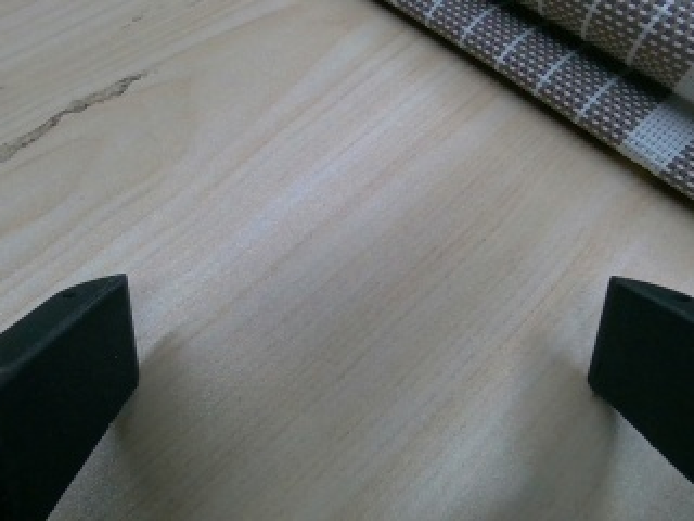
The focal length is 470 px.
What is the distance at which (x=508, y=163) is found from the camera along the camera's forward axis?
12.4 centimetres

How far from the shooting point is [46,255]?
10.6 cm

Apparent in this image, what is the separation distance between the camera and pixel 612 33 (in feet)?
0.369

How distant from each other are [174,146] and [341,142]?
44 mm

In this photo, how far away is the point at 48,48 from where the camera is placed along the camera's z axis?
0.446ft

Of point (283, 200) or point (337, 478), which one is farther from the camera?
point (283, 200)

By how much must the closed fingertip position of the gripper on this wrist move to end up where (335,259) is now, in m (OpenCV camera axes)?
(-0.006, -0.008, -0.005)

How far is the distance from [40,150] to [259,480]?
0.100m

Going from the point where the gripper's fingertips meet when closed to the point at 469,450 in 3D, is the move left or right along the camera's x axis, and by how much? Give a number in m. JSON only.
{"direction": "right", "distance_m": 0.020}

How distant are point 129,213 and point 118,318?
4.5 cm

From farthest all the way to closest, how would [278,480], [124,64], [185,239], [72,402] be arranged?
[124,64], [185,239], [278,480], [72,402]

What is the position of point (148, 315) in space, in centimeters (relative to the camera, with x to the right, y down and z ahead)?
(-4.4, 1.2, 10.1)

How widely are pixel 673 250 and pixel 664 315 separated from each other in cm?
5.1

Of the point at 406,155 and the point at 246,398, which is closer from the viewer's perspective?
the point at 246,398

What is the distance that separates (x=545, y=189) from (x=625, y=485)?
0.220 ft

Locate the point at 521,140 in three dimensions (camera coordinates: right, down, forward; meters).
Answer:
(0.046, -0.032, 0.128)

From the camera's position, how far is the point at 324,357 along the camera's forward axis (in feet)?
0.325

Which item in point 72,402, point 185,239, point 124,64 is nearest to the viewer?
point 72,402

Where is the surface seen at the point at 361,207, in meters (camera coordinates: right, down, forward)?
(0.003, -0.013, 0.116)

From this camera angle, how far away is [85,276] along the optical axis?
104mm

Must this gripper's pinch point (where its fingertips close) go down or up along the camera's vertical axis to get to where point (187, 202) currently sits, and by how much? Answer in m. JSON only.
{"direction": "up", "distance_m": 0.022}

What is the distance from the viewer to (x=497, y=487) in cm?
9.0

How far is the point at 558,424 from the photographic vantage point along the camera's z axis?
95 millimetres

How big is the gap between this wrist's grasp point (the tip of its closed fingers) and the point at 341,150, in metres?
0.038

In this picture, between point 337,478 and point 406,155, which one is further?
point 406,155

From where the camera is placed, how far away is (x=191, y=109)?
0.418 feet
